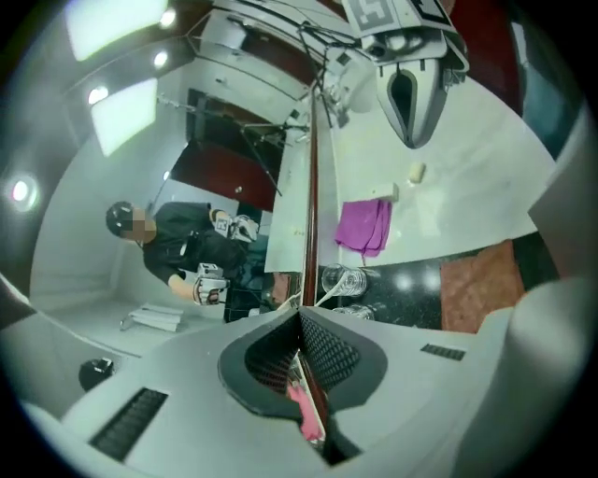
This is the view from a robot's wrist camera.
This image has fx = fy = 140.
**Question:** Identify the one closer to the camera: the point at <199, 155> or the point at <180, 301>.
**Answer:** The point at <180, 301>, it seems.

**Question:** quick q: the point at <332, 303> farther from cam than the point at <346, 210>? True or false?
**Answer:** false

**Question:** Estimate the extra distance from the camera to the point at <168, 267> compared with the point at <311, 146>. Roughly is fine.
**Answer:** The point at <168, 267> is 124 mm farther back.

